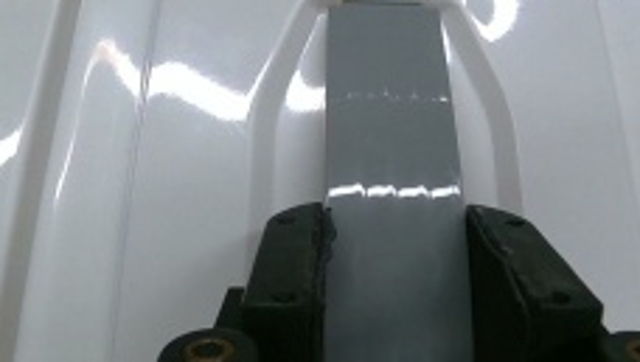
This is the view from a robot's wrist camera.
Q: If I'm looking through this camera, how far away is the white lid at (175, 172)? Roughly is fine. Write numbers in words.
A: One hundred seventeen millimetres.
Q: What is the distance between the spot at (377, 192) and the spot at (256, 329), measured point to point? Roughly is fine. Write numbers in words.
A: Thirty-eight millimetres.
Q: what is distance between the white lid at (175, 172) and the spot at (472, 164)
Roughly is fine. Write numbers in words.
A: Fifty-six millimetres.
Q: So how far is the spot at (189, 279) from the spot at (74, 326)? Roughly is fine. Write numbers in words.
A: Twenty millimetres.
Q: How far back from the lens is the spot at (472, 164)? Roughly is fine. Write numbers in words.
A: One hundred sixteen millimetres.
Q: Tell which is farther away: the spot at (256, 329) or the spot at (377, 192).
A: The spot at (377, 192).
